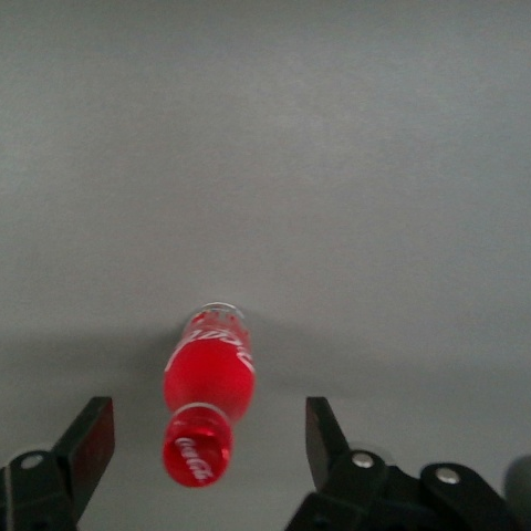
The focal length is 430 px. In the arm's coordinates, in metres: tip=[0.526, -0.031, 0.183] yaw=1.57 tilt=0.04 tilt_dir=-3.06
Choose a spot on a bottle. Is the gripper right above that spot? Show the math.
Bottle: at (209, 373)
Where the gripper would land: (213, 357)
Gap right in the image: about -0.002 m
Gap up in the image: about -0.005 m
Image right, in the arm's axes = (cos(yaw), sin(yaw)) = (cos(1.57), sin(1.57)) = (0.001, 1.000)
Image up, in the arm's axes = (-sin(yaw), cos(yaw)) = (-1.000, 0.001)
Move = gap right * image right + gap up * image up = -0.002 * (0.001, 1.000) + (-0.005) * (-1.000, 0.001) = (0.005, -0.002) m
Goal = tip + move = (0.526, -0.031) + (0.005, -0.002) = (0.531, -0.033) m
Length of the move = sqrt(0.005^2 + (-0.002)^2) = 0.005 m
Lined up (within 0.02 m)? 0.005 < 0.02, so yes
